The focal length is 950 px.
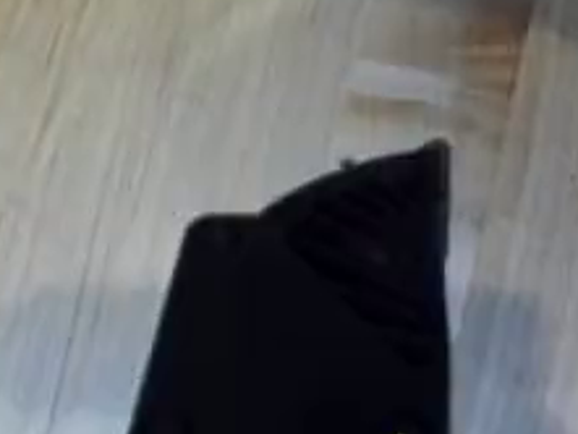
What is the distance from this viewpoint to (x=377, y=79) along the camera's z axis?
0.265 meters

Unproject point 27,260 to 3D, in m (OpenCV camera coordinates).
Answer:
(-0.064, 0.010, 0.258)

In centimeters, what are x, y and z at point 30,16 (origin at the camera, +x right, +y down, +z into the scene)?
(-6.8, -5.4, 26.8)

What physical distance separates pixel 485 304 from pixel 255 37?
0.318 ft

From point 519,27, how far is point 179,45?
96mm

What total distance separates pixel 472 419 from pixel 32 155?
133mm

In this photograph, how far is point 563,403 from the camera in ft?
0.824

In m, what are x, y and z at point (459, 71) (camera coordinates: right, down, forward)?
(0.048, -0.041, 0.266)

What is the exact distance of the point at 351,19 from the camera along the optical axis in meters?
0.268

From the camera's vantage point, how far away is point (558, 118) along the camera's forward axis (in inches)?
10.37

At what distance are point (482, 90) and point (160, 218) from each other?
0.309 feet

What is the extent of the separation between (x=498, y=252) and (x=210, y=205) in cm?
7.8

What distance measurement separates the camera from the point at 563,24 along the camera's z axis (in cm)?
26.8

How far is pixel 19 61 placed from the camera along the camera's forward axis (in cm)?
26.6

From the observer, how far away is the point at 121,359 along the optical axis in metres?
0.254

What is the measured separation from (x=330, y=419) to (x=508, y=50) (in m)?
0.181

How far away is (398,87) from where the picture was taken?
265 millimetres

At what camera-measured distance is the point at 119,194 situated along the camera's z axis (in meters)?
0.260
